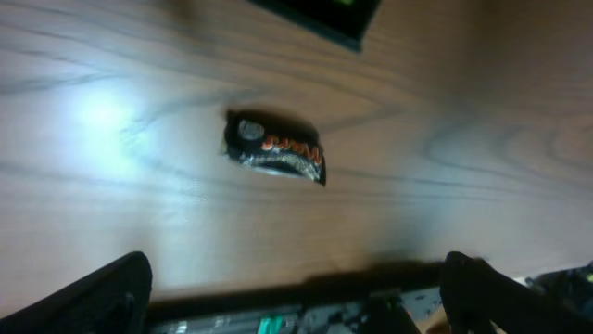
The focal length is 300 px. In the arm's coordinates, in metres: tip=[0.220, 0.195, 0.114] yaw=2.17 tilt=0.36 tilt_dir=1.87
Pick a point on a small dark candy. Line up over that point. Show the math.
Small dark candy: pixel (272, 142)
Spot straight below the gripper: (234, 137)
Offset right in the image: about 0.024 m
Offset up in the image: about -0.006 m
Image right, in the arm's axes = (cos(yaw), sin(yaw)) = (cos(2.17), sin(2.17)) = (-0.564, 0.826)
Image up, in the arm's axes = (-sin(yaw), cos(yaw)) = (-0.826, -0.564)
Move = offset right * image right + offset up * image up = 0.024 * (-0.564, 0.826) + (-0.006) * (-0.826, -0.564) = (-0.009, 0.023) m
Target = tip + move = (0.220, 0.195) + (-0.009, 0.023) = (0.211, 0.218) m
Length of the move = sqrt((-0.009)^2 + 0.023^2) = 0.025 m
Lined up before the move (within 0.02 m)? 0.025 >= 0.02, so no
